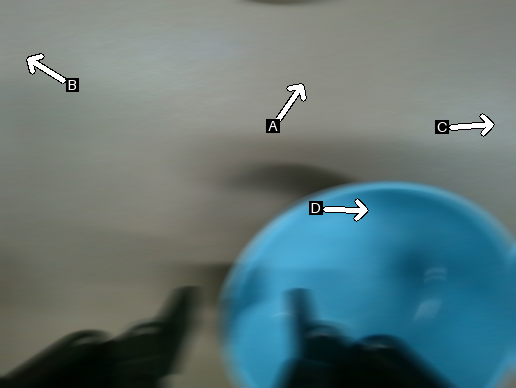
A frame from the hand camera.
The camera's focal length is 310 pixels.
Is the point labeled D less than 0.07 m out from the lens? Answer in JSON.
{"estimate": false}
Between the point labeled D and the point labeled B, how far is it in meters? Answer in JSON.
{"estimate_m": 0.201}
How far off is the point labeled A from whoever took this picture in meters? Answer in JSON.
{"estimate_m": 0.169}
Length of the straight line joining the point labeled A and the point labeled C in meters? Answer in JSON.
{"estimate_m": 0.107}
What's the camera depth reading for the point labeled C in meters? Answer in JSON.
{"estimate_m": 0.171}
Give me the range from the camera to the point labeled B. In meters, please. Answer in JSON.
{"estimate_m": 0.169}
